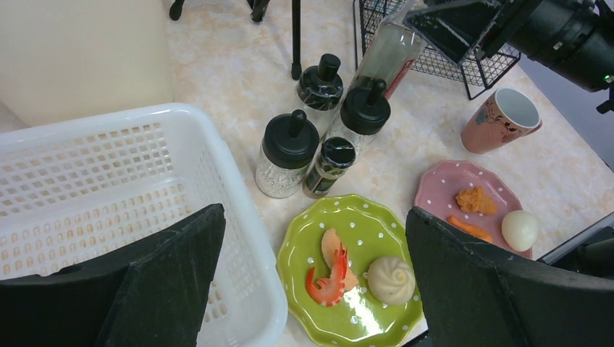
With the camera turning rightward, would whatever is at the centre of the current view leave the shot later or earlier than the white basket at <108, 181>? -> Later.
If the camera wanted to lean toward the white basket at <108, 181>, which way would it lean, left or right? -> Left.
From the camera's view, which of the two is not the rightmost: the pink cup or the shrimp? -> The shrimp.
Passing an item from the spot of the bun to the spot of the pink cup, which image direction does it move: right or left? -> Right.
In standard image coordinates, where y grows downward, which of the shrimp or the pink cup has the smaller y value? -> The pink cup.
